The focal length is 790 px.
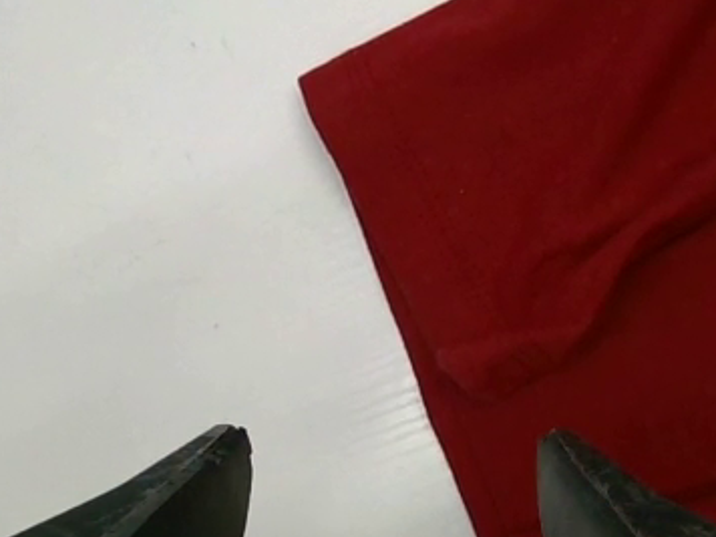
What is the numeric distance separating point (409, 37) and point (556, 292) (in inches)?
3.69

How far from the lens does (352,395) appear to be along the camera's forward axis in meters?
0.26

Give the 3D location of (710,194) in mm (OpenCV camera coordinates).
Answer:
(100, -21, 218)

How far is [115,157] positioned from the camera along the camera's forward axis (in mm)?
304

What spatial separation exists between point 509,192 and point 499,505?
96mm

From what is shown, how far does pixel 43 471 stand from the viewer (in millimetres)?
296

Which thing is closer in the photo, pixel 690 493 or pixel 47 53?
pixel 690 493

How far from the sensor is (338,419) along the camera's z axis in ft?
0.84

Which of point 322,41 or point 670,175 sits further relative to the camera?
point 322,41

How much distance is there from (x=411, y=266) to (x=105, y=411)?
128 mm

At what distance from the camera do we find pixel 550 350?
21.5 centimetres

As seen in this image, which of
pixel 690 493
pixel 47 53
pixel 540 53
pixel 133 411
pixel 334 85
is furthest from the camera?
pixel 47 53

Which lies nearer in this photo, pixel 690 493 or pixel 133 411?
pixel 690 493

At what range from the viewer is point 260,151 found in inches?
11.08

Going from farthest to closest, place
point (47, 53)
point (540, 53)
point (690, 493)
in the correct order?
point (47, 53) → point (540, 53) → point (690, 493)

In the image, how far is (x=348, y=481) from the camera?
0.25 meters

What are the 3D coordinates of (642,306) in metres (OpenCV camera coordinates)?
(0.083, 0.011, 0.225)

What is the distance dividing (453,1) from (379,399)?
0.419 ft

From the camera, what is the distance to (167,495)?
110 millimetres

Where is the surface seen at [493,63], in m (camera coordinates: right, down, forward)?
(0.042, -0.062, 0.244)

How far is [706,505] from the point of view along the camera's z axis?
0.672 feet

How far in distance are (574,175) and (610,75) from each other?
31mm

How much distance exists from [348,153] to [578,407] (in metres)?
0.11
